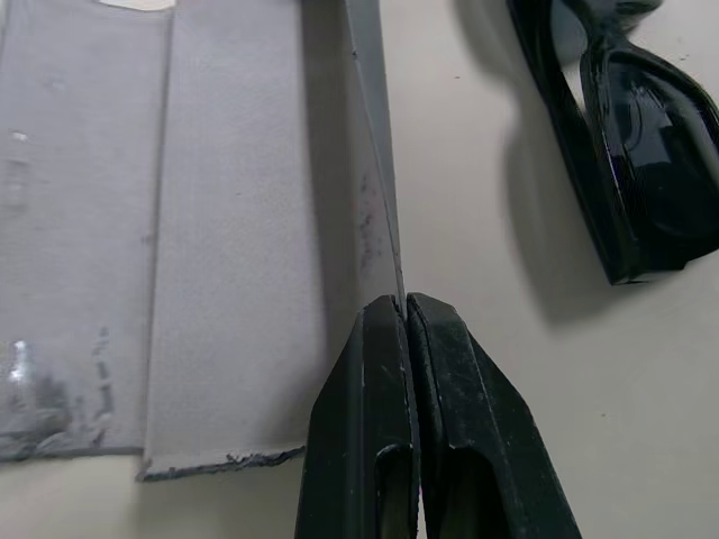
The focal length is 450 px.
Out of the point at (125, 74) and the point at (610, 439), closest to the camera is the point at (610, 439).
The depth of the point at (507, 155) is 5.2 inches.
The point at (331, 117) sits 5.3 inches from the camera.
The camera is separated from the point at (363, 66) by 5.1 inches.
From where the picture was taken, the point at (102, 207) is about 4.9 inches away.
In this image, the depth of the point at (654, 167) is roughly 4.7 inches.
